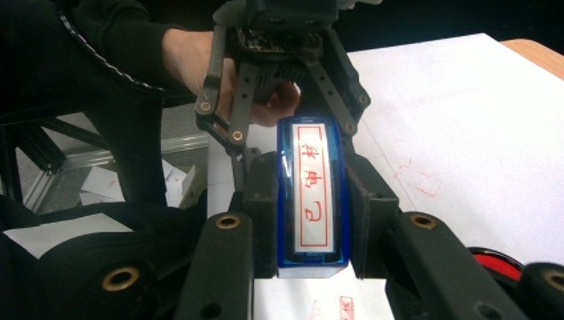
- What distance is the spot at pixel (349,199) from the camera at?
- 3.4 inches
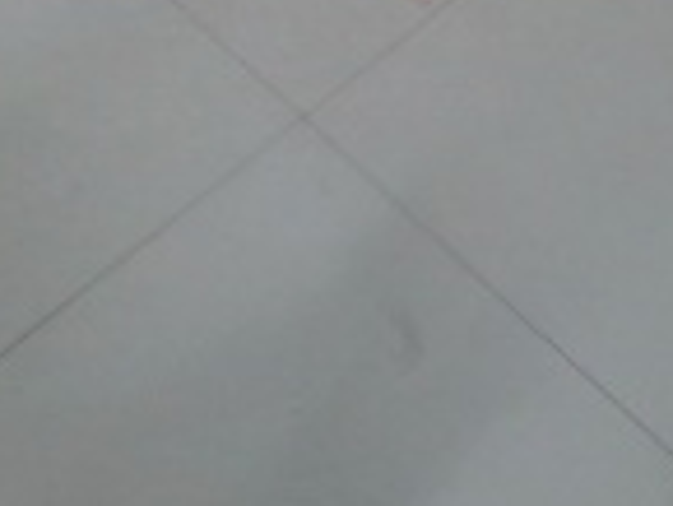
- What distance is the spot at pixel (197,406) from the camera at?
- 7.0 inches
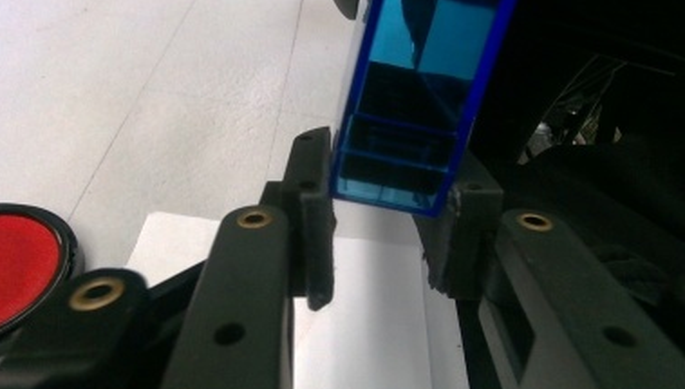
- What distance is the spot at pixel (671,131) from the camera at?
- 11.4 inches
